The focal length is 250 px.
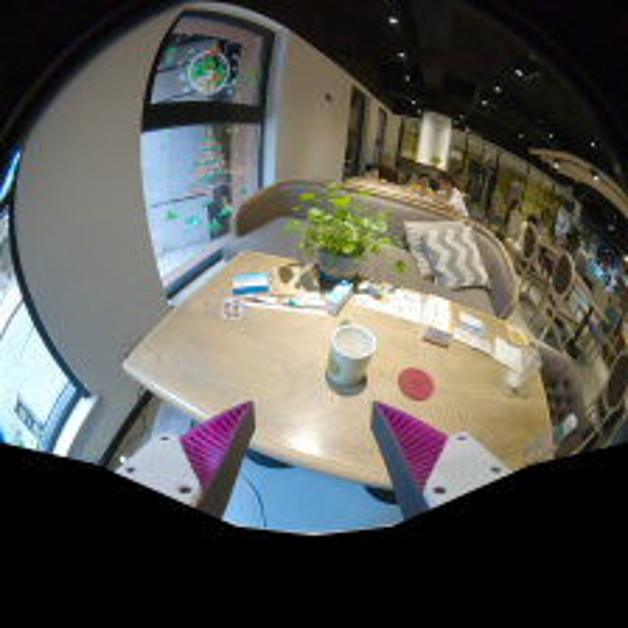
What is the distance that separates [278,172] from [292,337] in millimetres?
1738

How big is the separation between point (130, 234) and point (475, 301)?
5.661 ft

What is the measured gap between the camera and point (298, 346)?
0.565 m

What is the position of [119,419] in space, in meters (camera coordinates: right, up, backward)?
(-0.987, -0.536, -0.833)

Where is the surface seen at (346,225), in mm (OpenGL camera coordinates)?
(87, 239, -639)

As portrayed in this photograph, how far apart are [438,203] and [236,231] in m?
2.093

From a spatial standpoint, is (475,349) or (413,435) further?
(475,349)

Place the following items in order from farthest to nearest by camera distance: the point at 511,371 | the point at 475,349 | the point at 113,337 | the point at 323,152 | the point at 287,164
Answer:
the point at 323,152, the point at 287,164, the point at 113,337, the point at 475,349, the point at 511,371

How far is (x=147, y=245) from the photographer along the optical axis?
846 mm

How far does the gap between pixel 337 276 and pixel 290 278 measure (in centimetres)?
14.4

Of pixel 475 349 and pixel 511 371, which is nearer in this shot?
pixel 511 371

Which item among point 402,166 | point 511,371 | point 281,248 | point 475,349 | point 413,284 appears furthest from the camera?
point 402,166

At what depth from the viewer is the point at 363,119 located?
3.417m

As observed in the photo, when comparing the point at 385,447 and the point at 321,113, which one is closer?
the point at 385,447

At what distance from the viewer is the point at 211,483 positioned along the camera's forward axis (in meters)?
0.071

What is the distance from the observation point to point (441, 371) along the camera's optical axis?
0.531m

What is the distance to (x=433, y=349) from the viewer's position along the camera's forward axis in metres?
0.590

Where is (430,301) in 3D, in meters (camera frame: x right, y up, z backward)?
(0.341, 0.035, -0.666)

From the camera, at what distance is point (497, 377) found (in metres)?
0.517

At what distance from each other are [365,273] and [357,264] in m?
0.583

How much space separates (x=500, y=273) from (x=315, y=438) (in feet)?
4.699

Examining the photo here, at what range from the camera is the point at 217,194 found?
54.91 inches

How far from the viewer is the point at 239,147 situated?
1387 millimetres
